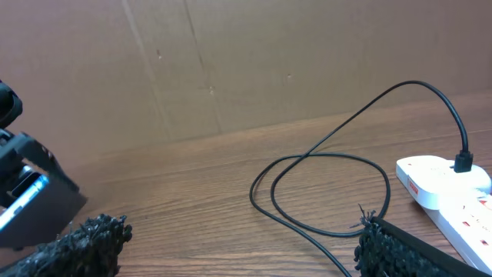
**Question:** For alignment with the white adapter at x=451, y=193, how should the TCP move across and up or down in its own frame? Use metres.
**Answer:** 0.213 m to the right; 0.087 m down

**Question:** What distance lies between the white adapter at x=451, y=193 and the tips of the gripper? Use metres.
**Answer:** roughly 0.268 m

